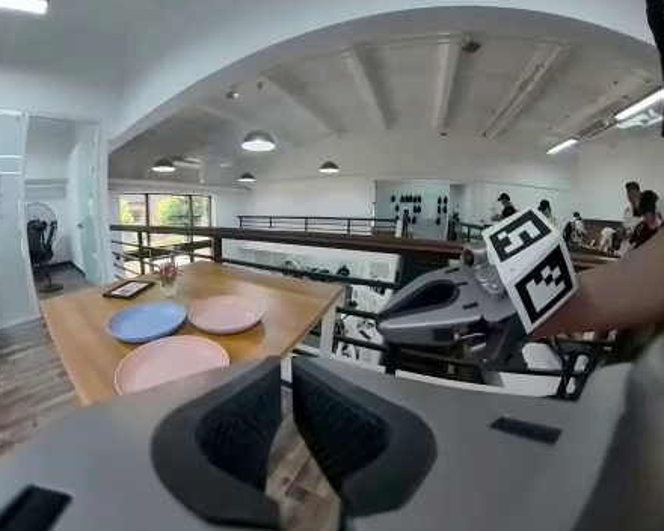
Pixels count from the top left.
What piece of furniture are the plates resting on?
table
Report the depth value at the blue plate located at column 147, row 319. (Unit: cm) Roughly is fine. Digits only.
56
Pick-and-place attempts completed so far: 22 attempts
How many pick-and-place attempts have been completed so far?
22 attempts
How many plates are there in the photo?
There are three plates.
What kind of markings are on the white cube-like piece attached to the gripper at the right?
black square tag patterns
